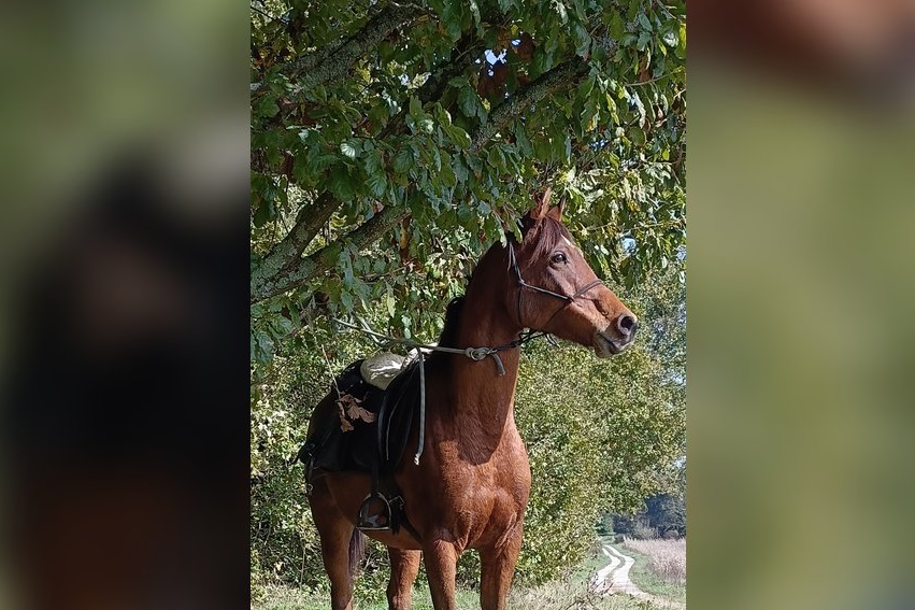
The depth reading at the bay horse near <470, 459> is 475 cm.
